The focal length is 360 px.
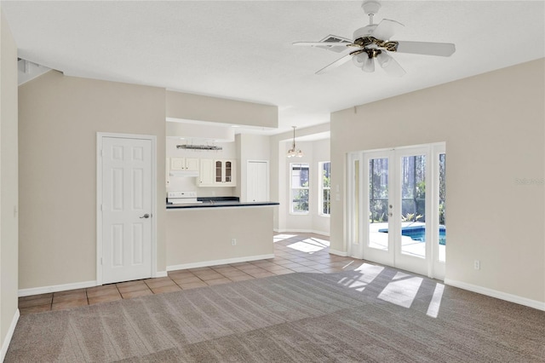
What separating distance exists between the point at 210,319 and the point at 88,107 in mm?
3125

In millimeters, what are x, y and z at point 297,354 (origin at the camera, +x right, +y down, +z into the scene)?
(197, 1358, 2848)

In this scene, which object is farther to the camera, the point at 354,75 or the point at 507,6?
the point at 354,75

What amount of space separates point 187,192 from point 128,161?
3877 millimetres

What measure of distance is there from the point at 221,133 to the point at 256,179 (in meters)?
3.64

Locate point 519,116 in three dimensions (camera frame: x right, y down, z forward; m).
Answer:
(2.78, -0.73, 4.09)

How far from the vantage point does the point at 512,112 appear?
4.16m

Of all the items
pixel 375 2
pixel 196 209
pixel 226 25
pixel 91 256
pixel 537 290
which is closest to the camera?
pixel 375 2

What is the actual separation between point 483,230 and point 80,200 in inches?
199

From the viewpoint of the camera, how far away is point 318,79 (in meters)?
4.74

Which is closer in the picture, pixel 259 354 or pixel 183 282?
pixel 259 354

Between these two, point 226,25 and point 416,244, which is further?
point 416,244

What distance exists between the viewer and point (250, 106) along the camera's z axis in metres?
6.13

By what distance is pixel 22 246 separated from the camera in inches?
171

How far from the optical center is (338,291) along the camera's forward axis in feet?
14.7

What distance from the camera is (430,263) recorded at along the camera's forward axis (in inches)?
204

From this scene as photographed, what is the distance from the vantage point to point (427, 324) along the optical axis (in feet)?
11.4

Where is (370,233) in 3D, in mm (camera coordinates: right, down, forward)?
(1700, 905, 6281)

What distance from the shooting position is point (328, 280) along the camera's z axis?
16.3 feet

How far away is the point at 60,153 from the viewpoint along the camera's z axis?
4.54 meters

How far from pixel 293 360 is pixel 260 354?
0.27 meters

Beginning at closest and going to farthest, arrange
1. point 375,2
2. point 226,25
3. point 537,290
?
1. point 375,2
2. point 226,25
3. point 537,290

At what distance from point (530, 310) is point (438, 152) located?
2208mm
